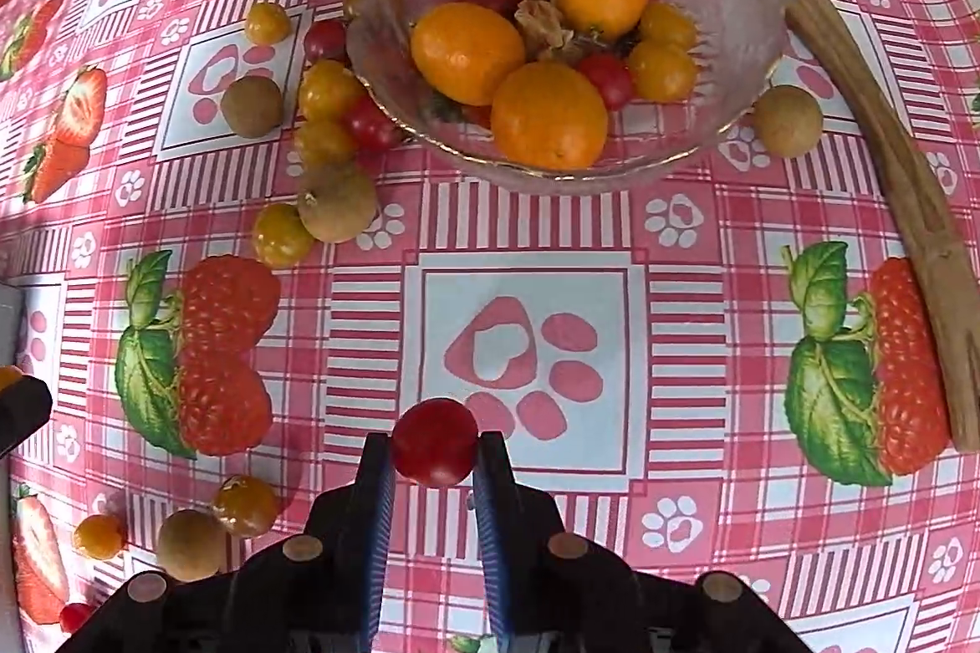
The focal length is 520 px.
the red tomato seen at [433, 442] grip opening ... 19 mm.
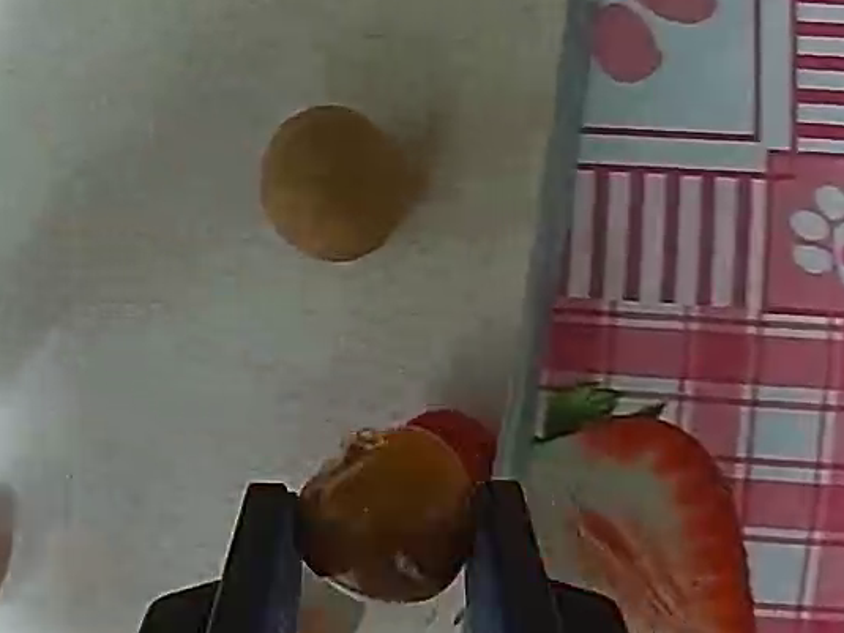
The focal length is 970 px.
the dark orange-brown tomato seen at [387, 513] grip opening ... 21 mm.
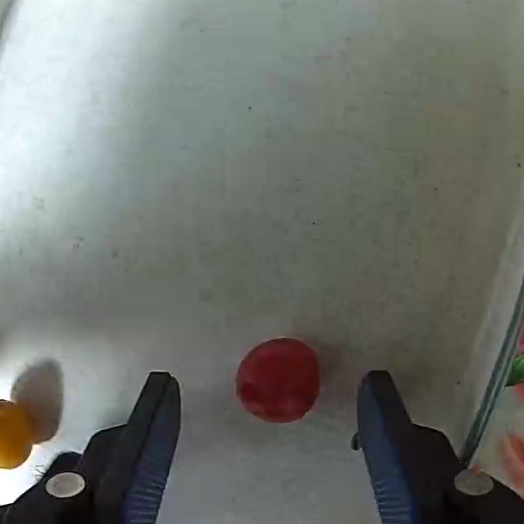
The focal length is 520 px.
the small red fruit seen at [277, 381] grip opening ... 22 mm.
